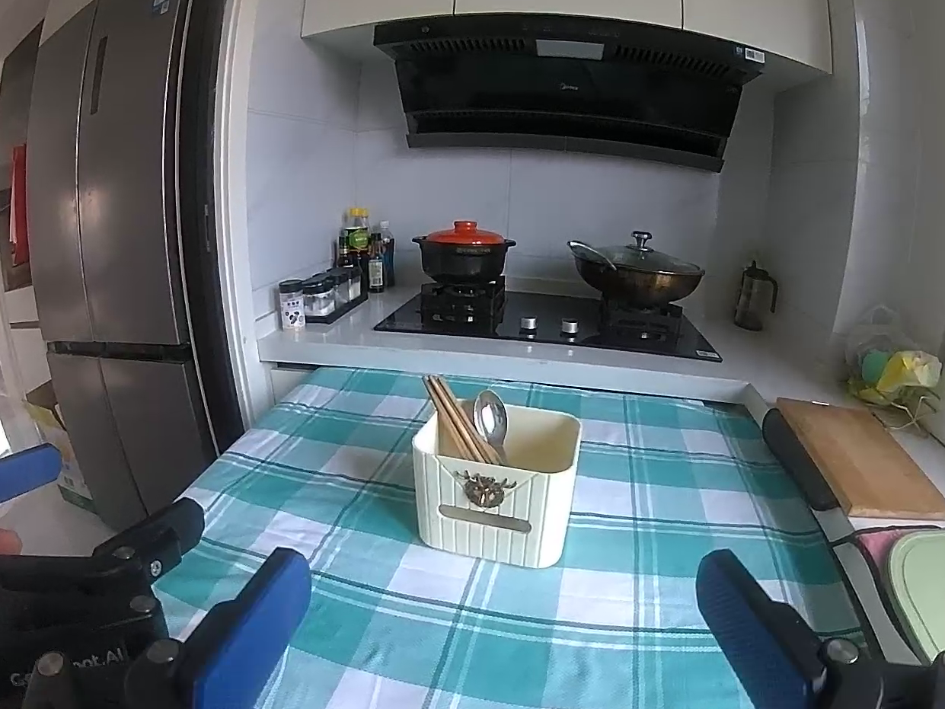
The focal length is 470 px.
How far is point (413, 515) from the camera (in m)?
0.548
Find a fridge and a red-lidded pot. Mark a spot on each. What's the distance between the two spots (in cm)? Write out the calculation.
Fridge: pixel (114, 309), depth ≈ 88.2 cm
Red-lidded pot: pixel (465, 254), depth ≈ 103.8 cm
Difference across the image ≈ 92.3 cm
Depth difference = 103.8 - 88.2 = 15.6 cm
Straight-line distance = sqrt(difference across the image^2 + depth difference^2) = sqrt(92.3^2 + 15.6^2) = 93.6 cm
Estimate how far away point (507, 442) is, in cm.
55.1
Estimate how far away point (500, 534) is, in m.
0.466
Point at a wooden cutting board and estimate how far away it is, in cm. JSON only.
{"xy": [859, 457], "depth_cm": 53.9}
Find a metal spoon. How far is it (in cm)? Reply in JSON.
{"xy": [491, 419], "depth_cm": 53.3}
